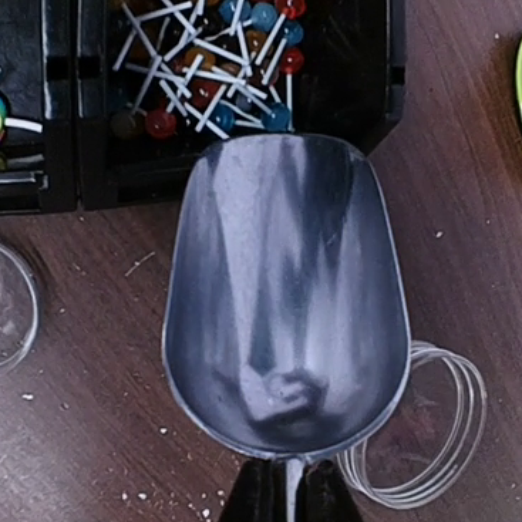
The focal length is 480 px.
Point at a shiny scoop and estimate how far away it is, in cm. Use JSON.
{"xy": [286, 337], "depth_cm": 12.3}
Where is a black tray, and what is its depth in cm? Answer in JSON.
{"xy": [350, 86], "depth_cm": 20.1}
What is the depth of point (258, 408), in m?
0.108
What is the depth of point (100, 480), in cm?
21.6
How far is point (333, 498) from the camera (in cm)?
7.3
